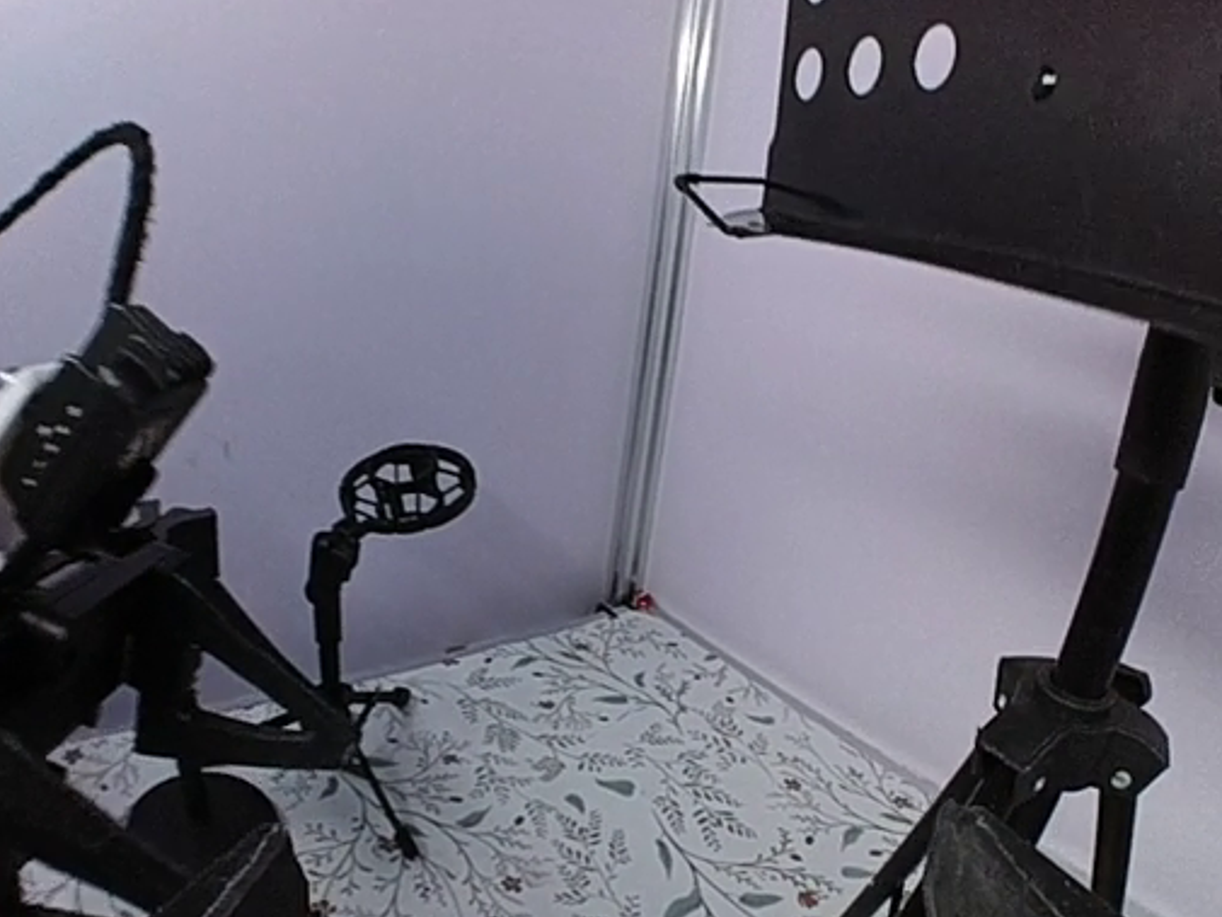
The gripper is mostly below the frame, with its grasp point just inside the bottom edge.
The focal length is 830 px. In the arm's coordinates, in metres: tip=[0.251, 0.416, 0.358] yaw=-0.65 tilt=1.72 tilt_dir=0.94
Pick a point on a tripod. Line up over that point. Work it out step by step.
Tripod: at (1073, 731)
Spot straight below the gripper: below the picture
Gap right in the picture ≈ 0.134 m
Gap up in the picture ≈ 0.093 m
Picture right, in the arm's axes = (cos(yaw), sin(yaw)) = (cos(-0.65), sin(-0.65)) = (0.796, -0.605)
Picture up, in the arm's axes = (-sin(yaw), cos(yaw)) = (0.605, 0.796)
Move = gap right · picture right + gap up · picture up = 0.134 · (0.796, -0.605) + 0.093 · (0.605, 0.796) = (0.163, -0.007) m
New position = tip + move = (0.251, 0.416) + (0.163, -0.007) = (0.414, 0.409) m
Distance to move = √(0.163² + (-0.007)²) = 0.163 m
Already lined up (within 0.02 m)? 0.163 ≥ 0.02, so no
